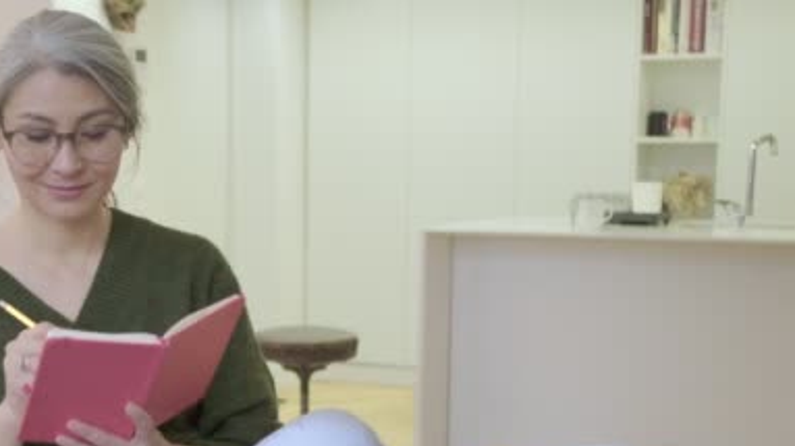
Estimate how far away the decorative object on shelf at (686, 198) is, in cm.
423.8
